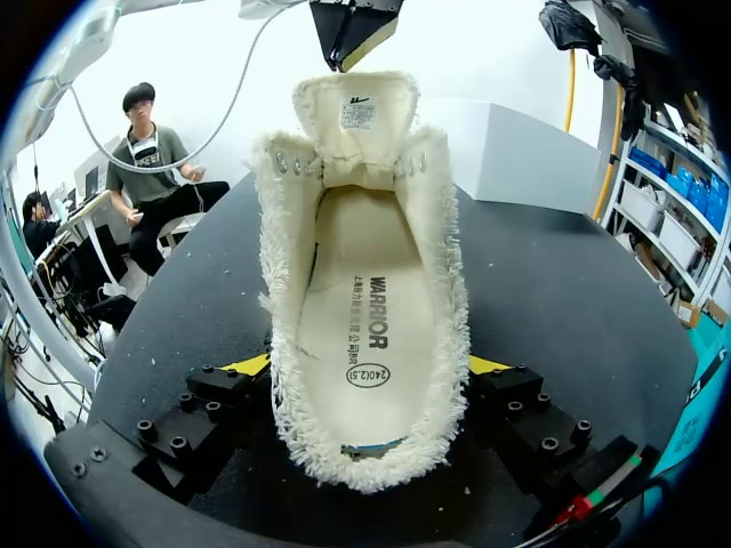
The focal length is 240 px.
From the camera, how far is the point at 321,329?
109 mm

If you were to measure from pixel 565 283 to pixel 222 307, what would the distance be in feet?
0.940

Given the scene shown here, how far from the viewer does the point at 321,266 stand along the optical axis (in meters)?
0.134

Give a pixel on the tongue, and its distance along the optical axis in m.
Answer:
[356,115], 0.127 m

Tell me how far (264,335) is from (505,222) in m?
0.279

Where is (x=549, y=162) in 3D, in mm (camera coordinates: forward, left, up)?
(264, -280, 167)

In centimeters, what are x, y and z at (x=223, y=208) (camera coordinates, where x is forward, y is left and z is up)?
(27.5, 19.4, 8.5)

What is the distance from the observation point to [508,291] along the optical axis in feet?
0.531

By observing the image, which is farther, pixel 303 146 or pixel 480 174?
pixel 480 174

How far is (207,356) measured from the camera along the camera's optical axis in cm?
11.2

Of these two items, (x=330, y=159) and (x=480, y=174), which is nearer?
(x=330, y=159)

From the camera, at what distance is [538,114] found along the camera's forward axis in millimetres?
1154

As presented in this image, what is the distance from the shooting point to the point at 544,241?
0.742 feet

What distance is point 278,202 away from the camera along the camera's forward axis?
0.093 m

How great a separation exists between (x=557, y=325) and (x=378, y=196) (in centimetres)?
16.1

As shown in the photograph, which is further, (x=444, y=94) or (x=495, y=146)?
(x=444, y=94)

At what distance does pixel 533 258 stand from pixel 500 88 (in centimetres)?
164.0

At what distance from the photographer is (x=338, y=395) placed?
89 millimetres
